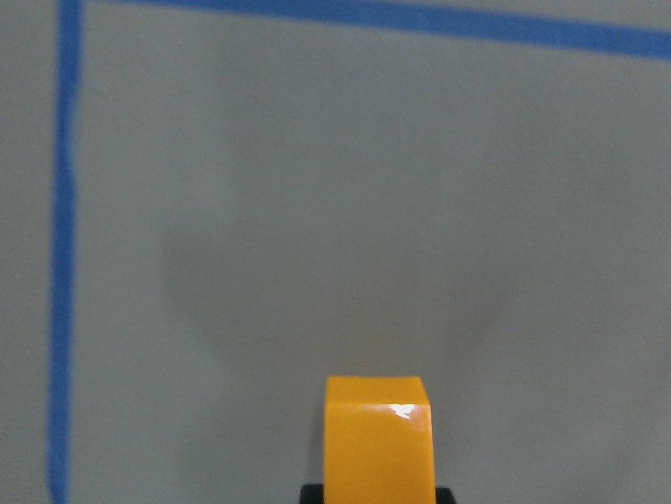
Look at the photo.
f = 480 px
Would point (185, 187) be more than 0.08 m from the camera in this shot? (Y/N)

Y

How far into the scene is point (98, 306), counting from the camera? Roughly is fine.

That's 0.20 m.

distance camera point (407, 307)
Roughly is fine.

Around 0.19 m.

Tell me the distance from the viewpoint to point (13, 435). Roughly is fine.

Approximately 0.20 m.

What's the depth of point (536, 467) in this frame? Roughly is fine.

It's 0.20 m away.

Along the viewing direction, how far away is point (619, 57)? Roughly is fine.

Its depth is about 0.18 m.

